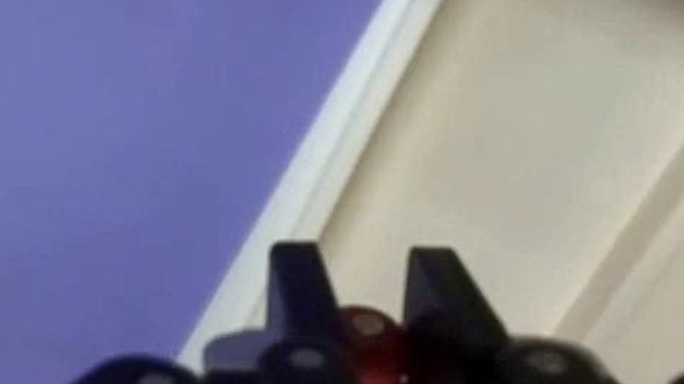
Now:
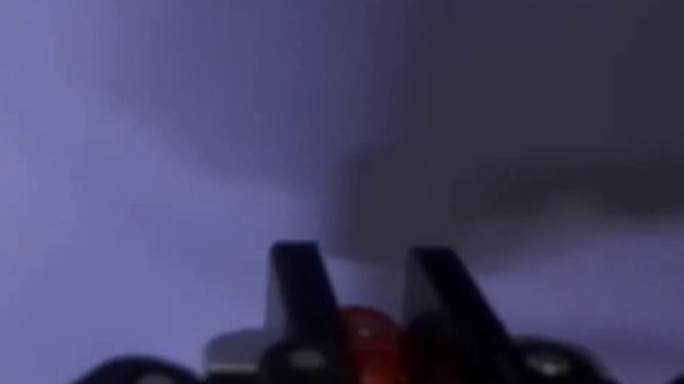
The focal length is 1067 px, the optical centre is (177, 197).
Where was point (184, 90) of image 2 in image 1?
out of view
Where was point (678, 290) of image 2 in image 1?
out of view
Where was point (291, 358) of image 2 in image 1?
on the gripper
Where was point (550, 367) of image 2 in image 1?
on the gripper
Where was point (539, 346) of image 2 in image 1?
on the gripper
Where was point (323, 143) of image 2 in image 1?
out of view
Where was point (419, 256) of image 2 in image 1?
on the gripper
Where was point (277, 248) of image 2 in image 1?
on the gripper
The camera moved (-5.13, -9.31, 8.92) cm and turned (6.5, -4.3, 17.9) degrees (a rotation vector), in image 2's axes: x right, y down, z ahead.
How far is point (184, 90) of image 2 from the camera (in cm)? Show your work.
Match in image 1: out of view, so can't triangulate
Depth by eye ≈ 18.7 cm
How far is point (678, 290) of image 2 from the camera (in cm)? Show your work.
Match in image 1: out of view, so can't triangulate
Depth by eye ≈ 19.3 cm
